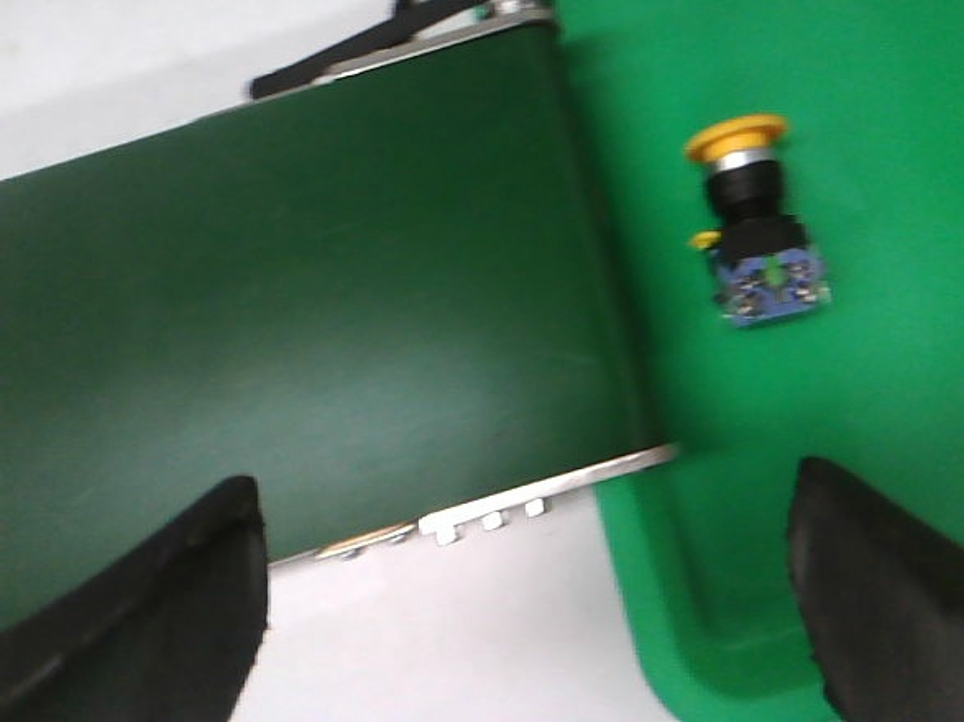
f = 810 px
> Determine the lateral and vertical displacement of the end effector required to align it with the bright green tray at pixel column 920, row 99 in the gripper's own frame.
160 mm to the right; 34 mm up
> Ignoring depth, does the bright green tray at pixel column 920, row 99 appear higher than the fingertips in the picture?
yes
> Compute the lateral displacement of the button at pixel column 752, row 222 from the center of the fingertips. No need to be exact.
81 mm to the right
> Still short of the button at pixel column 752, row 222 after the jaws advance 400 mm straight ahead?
no
